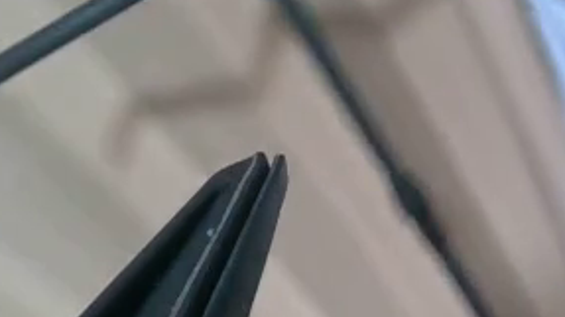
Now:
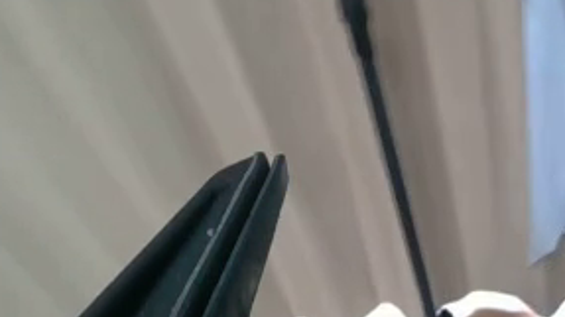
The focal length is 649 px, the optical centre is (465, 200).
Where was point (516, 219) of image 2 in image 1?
out of view
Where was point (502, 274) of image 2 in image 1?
out of view
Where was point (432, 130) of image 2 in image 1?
[504, 269]
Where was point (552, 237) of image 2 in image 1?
out of view
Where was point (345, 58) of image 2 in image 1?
[396, 233]
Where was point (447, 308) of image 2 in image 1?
out of view
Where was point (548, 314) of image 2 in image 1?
out of view
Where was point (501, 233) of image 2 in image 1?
out of view
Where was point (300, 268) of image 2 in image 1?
out of view
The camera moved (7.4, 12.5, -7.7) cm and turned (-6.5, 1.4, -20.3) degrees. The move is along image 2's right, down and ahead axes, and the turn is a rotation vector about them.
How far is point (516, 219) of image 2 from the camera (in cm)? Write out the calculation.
In image 1: out of view, so can't triangulate
Depth ≈ 120.8 cm
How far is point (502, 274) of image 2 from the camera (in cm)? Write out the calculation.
In image 1: out of view, so can't triangulate
Depth ≈ 133.2 cm
